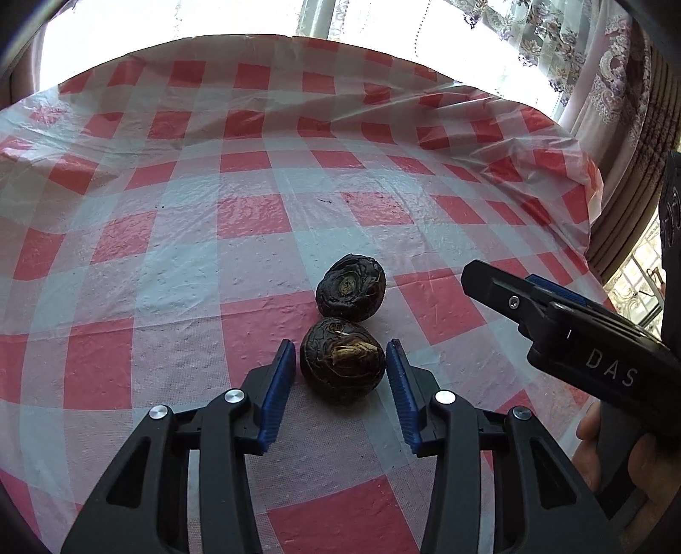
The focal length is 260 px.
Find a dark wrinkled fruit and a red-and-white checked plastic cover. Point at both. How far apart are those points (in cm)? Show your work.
Dark wrinkled fruit: at (341, 358), depth ≈ 10.6 cm
Red-and-white checked plastic cover: at (183, 193), depth ≈ 20.3 cm
Difference across the image ≈ 18.8 cm
Depth difference = 20.3 - 10.6 = 9.7 cm
Straight-line distance = √(difference across the image² + depth difference²) = √(18.8² + 9.7²) = 21.2 cm
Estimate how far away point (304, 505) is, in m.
0.082
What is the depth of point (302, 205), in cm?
21.7
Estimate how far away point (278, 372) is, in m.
0.091
